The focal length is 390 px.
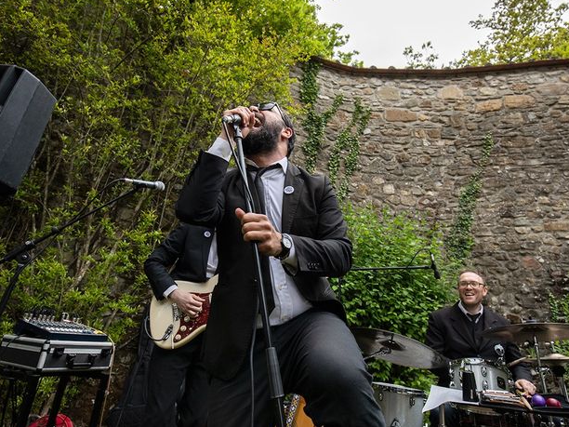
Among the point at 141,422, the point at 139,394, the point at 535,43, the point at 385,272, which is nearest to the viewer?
the point at 141,422

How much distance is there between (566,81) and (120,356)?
8106 millimetres

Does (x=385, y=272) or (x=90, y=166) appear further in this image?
(x=385, y=272)

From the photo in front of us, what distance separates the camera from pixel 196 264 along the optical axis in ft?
10.3

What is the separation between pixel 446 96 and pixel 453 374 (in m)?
5.43

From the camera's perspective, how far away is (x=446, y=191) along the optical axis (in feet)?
22.1

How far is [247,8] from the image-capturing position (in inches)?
228

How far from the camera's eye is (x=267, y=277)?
4.95ft

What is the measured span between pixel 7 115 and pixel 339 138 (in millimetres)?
5690

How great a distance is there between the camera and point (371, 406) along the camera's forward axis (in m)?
1.18

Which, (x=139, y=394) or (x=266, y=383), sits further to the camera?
(x=139, y=394)

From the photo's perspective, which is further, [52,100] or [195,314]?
[195,314]

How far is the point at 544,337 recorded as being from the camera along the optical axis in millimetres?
3319

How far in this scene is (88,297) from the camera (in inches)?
130

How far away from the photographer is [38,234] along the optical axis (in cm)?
364

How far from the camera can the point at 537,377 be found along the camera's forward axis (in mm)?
5130

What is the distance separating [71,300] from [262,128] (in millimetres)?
2509

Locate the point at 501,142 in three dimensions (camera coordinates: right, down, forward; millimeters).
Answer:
(3730, -1215, 6793)

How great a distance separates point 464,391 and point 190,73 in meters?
4.09

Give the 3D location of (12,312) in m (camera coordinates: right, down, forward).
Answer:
(-2.43, 0.88, 3.49)

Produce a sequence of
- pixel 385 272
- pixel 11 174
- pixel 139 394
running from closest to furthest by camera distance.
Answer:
pixel 11 174 < pixel 139 394 < pixel 385 272

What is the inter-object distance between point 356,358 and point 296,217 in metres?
0.65

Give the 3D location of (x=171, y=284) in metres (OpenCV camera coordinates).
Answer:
(-0.86, 0.53, 2.97)
